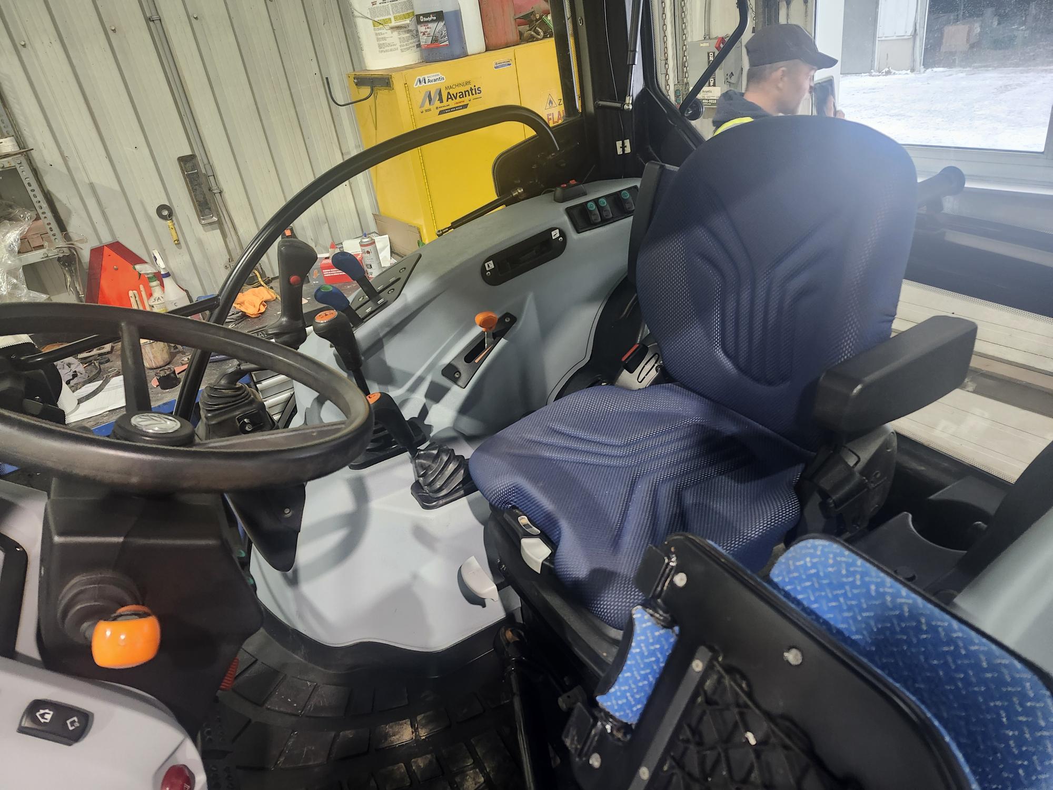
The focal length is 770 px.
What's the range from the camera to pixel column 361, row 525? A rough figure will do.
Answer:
1271 millimeters
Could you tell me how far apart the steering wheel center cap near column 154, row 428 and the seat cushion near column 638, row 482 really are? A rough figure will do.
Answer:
631 millimeters
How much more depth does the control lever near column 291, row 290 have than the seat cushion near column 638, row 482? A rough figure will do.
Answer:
215 millimeters
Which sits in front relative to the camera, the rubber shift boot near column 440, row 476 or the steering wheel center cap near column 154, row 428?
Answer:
the steering wheel center cap
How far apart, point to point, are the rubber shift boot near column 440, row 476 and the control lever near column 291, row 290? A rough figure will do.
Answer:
405 millimeters
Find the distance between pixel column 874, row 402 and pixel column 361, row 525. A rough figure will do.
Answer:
798 millimeters
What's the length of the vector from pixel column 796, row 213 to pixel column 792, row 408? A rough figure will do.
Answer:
273 millimeters
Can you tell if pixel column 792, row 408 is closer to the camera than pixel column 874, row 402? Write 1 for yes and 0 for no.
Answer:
0
